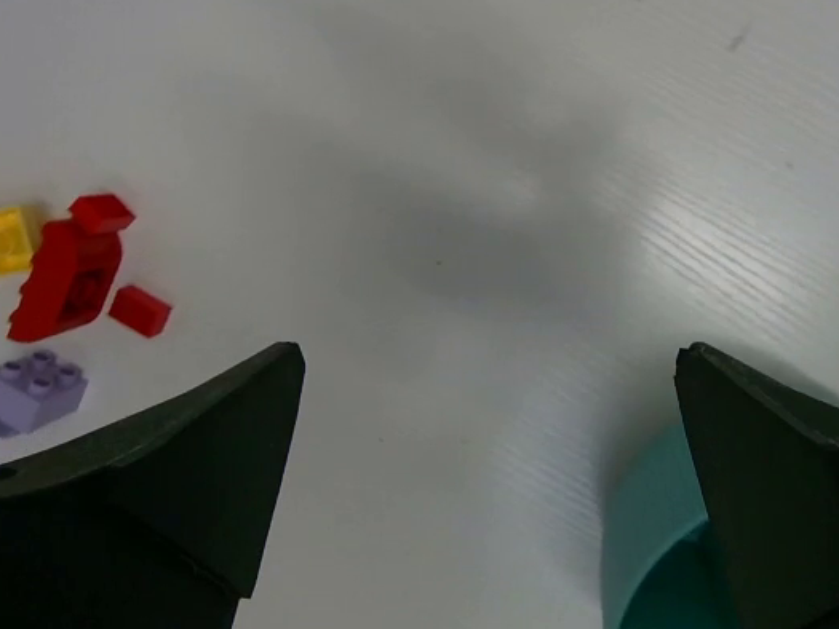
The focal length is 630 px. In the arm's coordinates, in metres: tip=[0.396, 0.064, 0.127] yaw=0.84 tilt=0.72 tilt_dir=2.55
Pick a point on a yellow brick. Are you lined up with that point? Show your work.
Yellow brick: at (2, 230)
Spot straight below the gripper: (527, 270)
Error right in the picture ~ -0.245 m
Error up in the picture ~ 0.019 m
Picture right, in the arm's axes = (cos(yaw), sin(yaw)) = (cos(0.84), sin(0.84)) = (0.667, 0.745)
Picture up, in the arm's axes = (-sin(yaw), cos(yaw)) = (-0.745, 0.667)
Move = error right * picture right + error up * picture up = -0.245 * (0.667, 0.745) + 0.019 * (-0.745, 0.667) = (-0.178, -0.170) m
Target = tip + move = (0.396, 0.064) + (-0.178, -0.170) = (0.218, -0.106) m
Distance to move = sqrt((-0.178)**2 + (-0.170)**2) = 0.246 m
Lined up (within 0.02 m)? 0.246 >= 0.02, so no
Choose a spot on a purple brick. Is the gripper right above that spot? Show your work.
Purple brick: at (27, 393)
Spot straight below the gripper: (527, 270)
Error right in the picture ~ -0.234 m
Error up in the picture ~ -0.058 m
Picture right, in the arm's axes = (cos(yaw), sin(yaw)) = (cos(0.84), sin(0.84)) = (0.667, 0.745)
Picture up, in the arm's axes = (-sin(yaw), cos(yaw)) = (-0.745, 0.667)
Move = error right * picture right + error up * picture up = -0.234 * (0.667, 0.745) + (-0.058) * (-0.745, 0.667) = (-0.113, -0.213) m
Target = tip + move = (0.396, 0.064) + (-0.113, -0.213) = (0.283, -0.149) m
Distance to move = sqrt((-0.113)**2 + (-0.213)**2) = 0.241 m
Lined up (within 0.02 m)? 0.241 >= 0.02, so no
